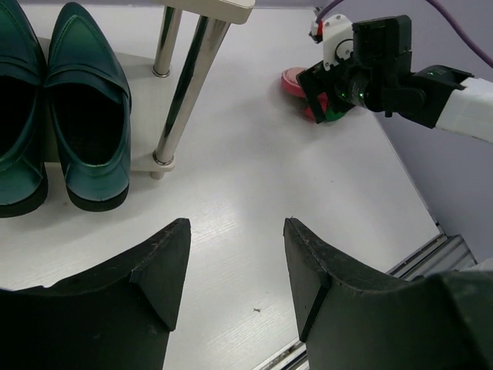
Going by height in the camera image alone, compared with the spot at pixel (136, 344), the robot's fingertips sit higher.
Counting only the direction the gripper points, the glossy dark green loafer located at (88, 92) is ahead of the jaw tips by 23.0 cm.
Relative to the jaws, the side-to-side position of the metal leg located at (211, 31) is 2.3 cm left.
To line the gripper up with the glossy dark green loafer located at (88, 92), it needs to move 18.3 cm left.
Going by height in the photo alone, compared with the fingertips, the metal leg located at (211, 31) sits higher.
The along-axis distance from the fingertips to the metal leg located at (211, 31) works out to 16.1 cm.
